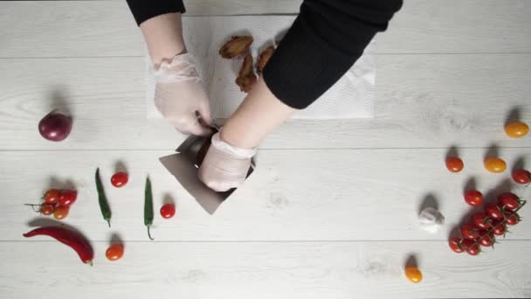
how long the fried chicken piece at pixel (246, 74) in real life 7.6 cm
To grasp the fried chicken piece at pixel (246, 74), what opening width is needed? 3.3 cm
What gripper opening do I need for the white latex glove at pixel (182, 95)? 8.5 cm
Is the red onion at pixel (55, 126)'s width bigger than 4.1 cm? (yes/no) Yes
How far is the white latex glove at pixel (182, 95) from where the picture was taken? 67.7 cm
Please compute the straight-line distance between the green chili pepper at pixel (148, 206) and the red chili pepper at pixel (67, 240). 16.8 cm
